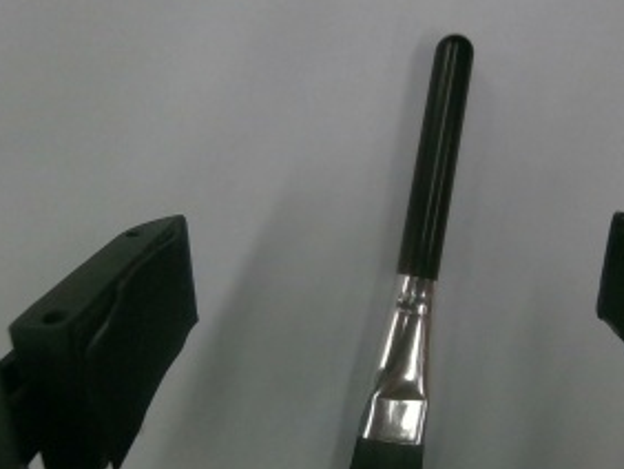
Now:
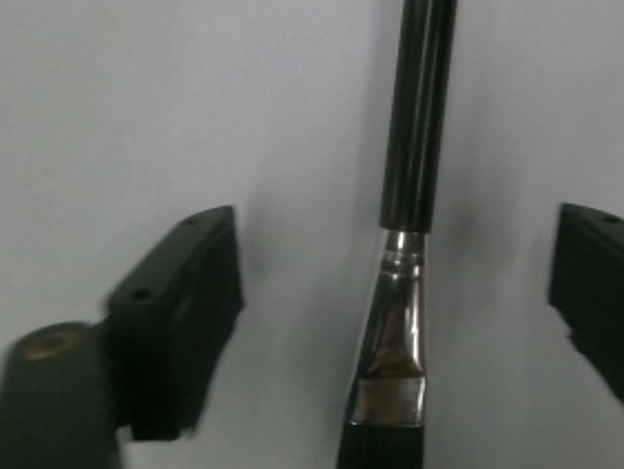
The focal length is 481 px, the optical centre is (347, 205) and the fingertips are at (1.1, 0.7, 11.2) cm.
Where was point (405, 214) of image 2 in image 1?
[419, 263]
